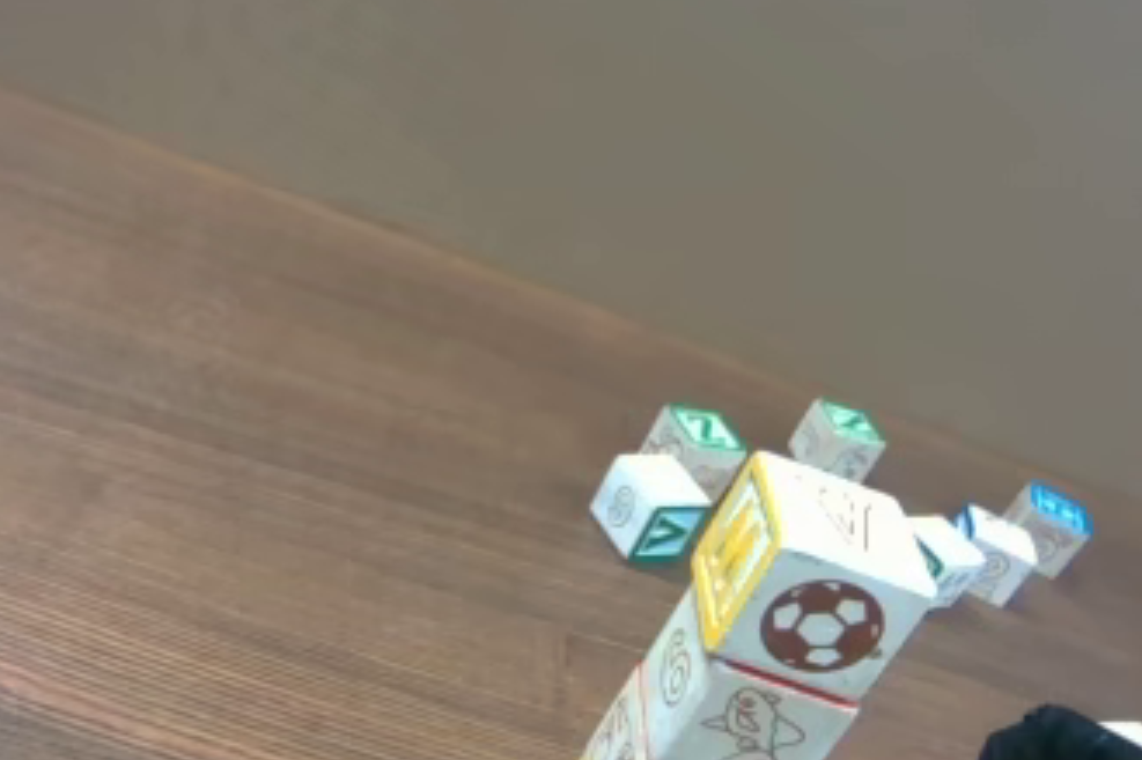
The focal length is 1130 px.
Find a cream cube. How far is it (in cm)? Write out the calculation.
Pixel: (650, 504)
Opposite edges: (612, 543), (681, 474)
Size in pixels = √((681 - 612)² + (543 - 474)²) = 98 px
Real size ≈ 3.8 cm
Depth = focal length · real size / size in pixels = 1130 · 3.8 / 98 = 43.8 cm
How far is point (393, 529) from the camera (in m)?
0.40
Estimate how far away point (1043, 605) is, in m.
0.53
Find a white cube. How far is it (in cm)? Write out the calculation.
Pixel: (834, 442)
Opposite edges: (799, 425), (881, 455)
Size in pixels = √((881 - 799)² + (455 - 425)²) = 87 px
Real size ≈ 4.0 cm
Depth = focal length · real size / size in pixels = 1130 · 4.0 / 87 = 52.0 cm
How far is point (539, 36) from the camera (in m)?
0.57
